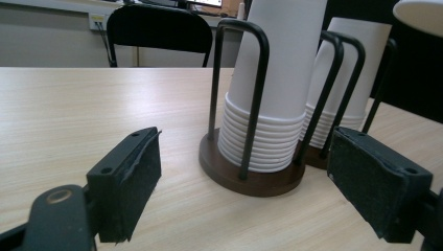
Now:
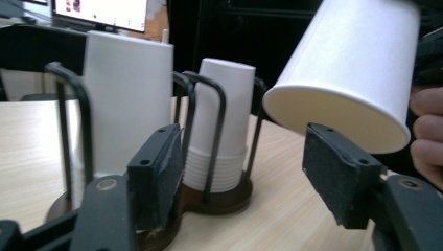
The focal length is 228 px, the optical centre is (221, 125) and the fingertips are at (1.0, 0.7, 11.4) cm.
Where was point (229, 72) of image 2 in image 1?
[364, 31]
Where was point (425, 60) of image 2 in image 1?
out of view
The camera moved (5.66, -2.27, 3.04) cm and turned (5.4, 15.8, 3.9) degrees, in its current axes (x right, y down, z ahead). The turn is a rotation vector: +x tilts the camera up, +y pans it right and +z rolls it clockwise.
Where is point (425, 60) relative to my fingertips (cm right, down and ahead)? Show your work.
Same point in image 1: out of view, so can't triangulate
Estimated depth: about 16.2 cm
Right of the camera: about 14.7 cm
Down from the camera: about -4.7 cm
From the fingertips = (right, down, depth) - fingertips = (14.7, -4.7, 16.2) - (1.0, 0.7, 11.4) = (13.7, -5.4, 4.8) cm
Would closing now pinch that exact spot? no
